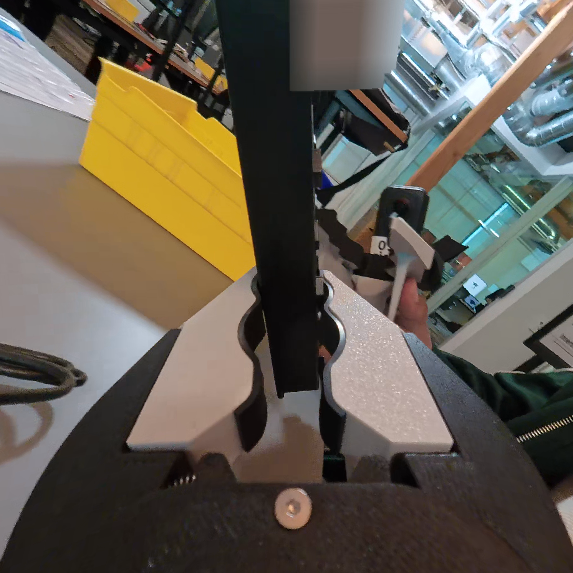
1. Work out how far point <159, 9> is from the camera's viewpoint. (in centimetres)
345.0 centimetres.
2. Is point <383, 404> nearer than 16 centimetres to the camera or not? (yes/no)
Yes.
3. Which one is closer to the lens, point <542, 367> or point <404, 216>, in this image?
Point <404, 216>.
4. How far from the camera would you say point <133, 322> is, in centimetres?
22.1 centimetres.
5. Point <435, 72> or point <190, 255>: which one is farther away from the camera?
Point <435, 72>.
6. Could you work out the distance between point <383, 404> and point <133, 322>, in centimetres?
19.9 centimetres.
